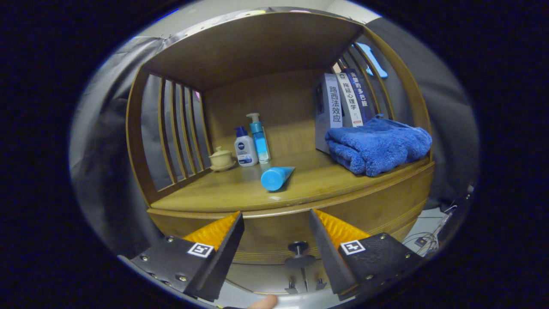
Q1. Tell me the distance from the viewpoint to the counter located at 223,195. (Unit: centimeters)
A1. 20.4

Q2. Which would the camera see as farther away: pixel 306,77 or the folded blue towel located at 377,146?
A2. pixel 306,77

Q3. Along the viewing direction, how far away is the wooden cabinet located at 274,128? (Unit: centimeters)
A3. 49.0

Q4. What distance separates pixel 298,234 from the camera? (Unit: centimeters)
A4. 14.9

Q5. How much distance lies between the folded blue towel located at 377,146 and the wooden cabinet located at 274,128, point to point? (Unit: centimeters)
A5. 38.4

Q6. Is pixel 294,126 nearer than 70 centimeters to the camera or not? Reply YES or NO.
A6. YES.

